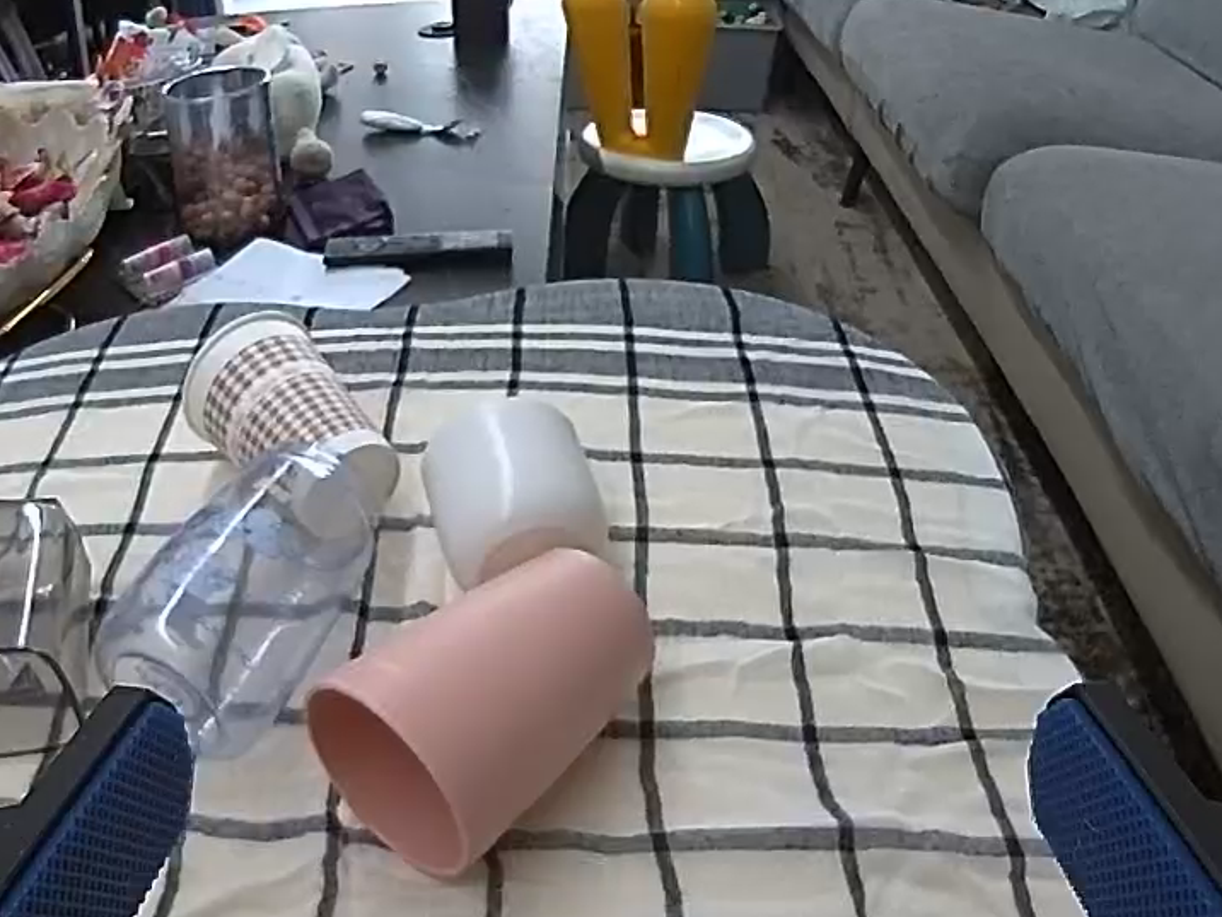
If the robot picked up the pink cup near column 456, row 723 and set it down at the paper cup near column 267, row 391, would the object move farther from the camera or closer to the camera?
Answer:
Farther.
Which way in the image, up or down, should the robot move the white cup near column 512, row 492 to put it at the pink cup near column 456, row 723?
Answer:
Down.
To put the pink cup near column 456, row 723 at the paper cup near column 267, row 391, which way in the frame must it move? Answer with up or down.
Answer:
Up.
For the paper cup near column 267, row 391, the stationary target, which direction must the white cup near column 512, row 492 be moved horizontally in the image?
Answer:
Left.
Suppose the fingers open to 130 mm. Is the pink cup near column 456, row 723 too wide to slip between them? Yes or no?
Answer:
No.
To get to the pink cup near column 456, row 723, must the paper cup near column 267, row 391 move right or left in the picture?
Answer:
Right.
